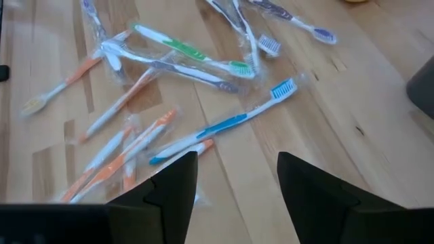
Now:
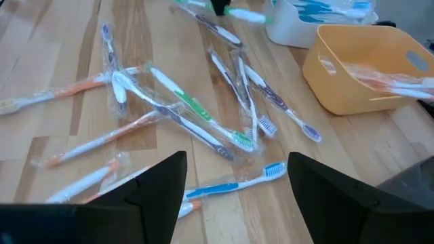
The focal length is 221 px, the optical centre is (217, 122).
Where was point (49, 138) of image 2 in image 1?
[74, 120]
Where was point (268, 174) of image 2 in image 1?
[276, 96]
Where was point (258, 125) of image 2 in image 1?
[259, 47]
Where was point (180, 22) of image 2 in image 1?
out of view
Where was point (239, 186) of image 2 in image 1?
[248, 116]
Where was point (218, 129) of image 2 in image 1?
[215, 65]
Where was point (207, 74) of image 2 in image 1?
[196, 11]
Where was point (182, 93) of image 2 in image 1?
[171, 41]
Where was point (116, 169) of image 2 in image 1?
[131, 129]
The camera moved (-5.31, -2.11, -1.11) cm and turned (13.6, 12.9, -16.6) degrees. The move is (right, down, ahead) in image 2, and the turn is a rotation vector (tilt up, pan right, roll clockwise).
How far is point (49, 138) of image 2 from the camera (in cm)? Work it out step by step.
Same point in image 1: (74, 120)
Lens distortion: small
Corrected for the turn = (74, 120) rotated by (-13.6, -12.9, 16.6) degrees = (-10, 120)
Disparity in x = -10 - 49 = -59 px
Pixels from centre = -10 - 217 = -227 px
Depth = (focal length × move right - pixels from centre × move ahead) / disparity = (221 × (-5.31) - (-227) × (-1.11)) / (-59) = (-1173.51 - 251.97) / (-59) = -1425.48 / (-59) = 24.2 cm
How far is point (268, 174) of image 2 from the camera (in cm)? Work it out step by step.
Same point in image 1: (276, 96)
Lens distortion: small
Corrected for the turn = (276, 96) rotated by (-13.6, -12.9, 16.6) degrees = (223, 159)
Disparity in x = 223 - 268 = -45 px
Pixels from centre = 223 - 217 = 6 px
Depth = (focal length × move right - pixels from centre × move ahead) / disparity = (221 × (-5.31) - 6 × (-1.11)) / (-45) = (-1173.51 - (-6.66)) / (-45) = -1166.85 / (-45) = 25.9 cm
